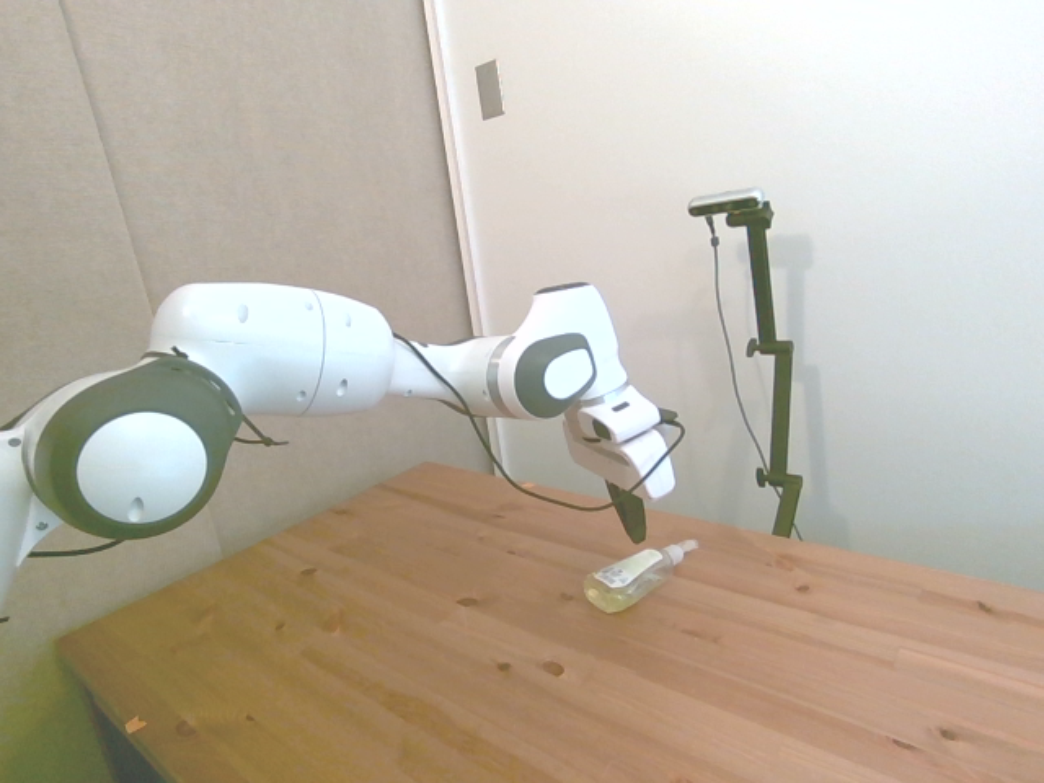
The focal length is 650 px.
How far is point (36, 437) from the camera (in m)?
0.405
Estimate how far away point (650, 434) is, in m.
0.720
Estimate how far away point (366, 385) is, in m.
0.536
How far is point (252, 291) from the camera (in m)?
0.494
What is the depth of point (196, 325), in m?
0.460
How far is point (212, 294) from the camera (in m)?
0.475
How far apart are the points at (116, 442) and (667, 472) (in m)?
0.528
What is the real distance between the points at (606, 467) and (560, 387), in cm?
17.3
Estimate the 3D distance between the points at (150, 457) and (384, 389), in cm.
20.6
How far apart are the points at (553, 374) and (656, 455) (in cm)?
15.3
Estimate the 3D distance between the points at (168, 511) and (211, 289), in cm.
16.9
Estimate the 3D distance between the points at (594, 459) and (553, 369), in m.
0.201
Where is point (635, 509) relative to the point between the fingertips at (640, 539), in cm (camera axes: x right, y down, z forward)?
-1.2, -4.4, -3.1
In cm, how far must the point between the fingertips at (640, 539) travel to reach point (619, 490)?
8.1
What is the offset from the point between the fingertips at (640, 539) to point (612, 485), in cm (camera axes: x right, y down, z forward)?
-3.9, -7.3, -1.8
